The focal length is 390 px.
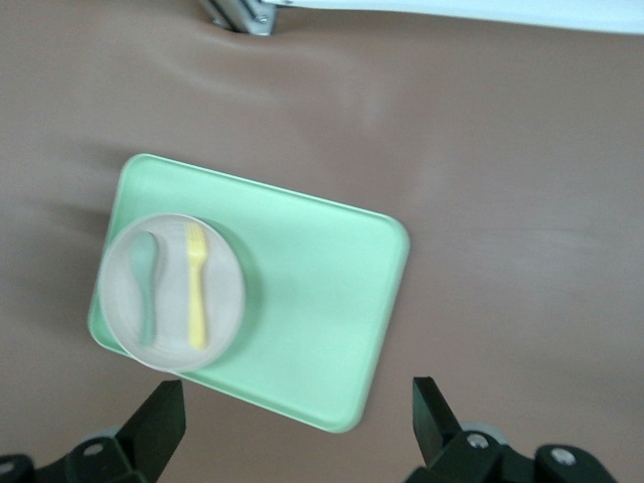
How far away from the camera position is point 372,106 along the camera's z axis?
1.509 feet

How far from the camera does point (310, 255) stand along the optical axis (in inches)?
18.71

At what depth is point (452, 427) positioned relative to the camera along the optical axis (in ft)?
0.375

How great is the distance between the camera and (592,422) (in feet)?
1.372

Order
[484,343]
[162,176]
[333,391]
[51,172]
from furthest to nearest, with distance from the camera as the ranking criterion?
[51,172]
[162,176]
[333,391]
[484,343]

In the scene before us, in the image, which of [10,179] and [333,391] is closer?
[333,391]

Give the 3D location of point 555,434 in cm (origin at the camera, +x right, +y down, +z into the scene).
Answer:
(25.5, 21.1, 42.6)

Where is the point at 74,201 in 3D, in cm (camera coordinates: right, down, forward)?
(-35.2, -5.8, 54.4)

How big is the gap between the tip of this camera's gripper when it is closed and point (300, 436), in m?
0.369

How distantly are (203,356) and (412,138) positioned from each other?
0.368 metres

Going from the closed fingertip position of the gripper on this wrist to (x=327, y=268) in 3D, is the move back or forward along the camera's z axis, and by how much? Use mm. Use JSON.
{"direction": "forward", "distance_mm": 308}

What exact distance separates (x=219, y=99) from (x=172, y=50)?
9.7 cm

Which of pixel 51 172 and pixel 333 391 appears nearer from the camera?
pixel 333 391

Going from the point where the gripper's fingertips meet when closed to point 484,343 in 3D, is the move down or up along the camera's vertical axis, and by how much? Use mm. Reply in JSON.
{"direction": "down", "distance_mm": 54}

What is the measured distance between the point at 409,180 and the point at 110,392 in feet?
1.620

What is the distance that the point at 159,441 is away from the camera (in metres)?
0.126

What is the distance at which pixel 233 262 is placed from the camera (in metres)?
0.482

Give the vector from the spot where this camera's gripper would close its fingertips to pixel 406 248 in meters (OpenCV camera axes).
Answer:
(0.106, -0.054, 0.290)

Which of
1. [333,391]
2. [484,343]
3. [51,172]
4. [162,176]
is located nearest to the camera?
[484,343]

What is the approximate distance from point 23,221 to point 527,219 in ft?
2.221

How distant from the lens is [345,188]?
0.468 meters

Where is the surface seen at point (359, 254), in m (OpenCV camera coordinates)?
(0.042, 0.013, 0.464)

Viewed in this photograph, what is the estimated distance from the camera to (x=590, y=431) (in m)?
0.419

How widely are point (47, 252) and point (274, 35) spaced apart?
437mm

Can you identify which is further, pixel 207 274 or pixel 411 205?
pixel 207 274

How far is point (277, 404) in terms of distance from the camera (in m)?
0.487

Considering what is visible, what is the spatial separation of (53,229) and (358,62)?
18.86 inches
